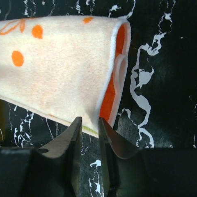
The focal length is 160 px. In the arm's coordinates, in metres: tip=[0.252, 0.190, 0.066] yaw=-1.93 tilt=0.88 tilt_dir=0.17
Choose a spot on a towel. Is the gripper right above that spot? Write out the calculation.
Towel: at (53, 74)
Going straight down, the gripper lands at: (99, 116)
Gap right in the picture ≈ -0.068 m
Gap up in the picture ≈ 0.045 m
Picture right, in the arm's axes = (cos(yaw), sin(yaw)) = (cos(-1.93), sin(-1.93)) = (-0.352, -0.936)
Picture up, in the arm's axes = (-sin(yaw), cos(yaw)) = (0.936, -0.352)
Move = gap right × picture right + gap up × picture up = -0.068 × (-0.352, -0.936) + 0.045 × (0.936, -0.352) = (0.066, 0.048) m
Goal = tip + move = (0.252, 0.190) + (0.066, 0.048) = (0.318, 0.238) m
Distance to move = √(0.066² + 0.048²) = 0.082 m
Lined up (within 0.02 m)? 0.082 ≥ 0.02, so no
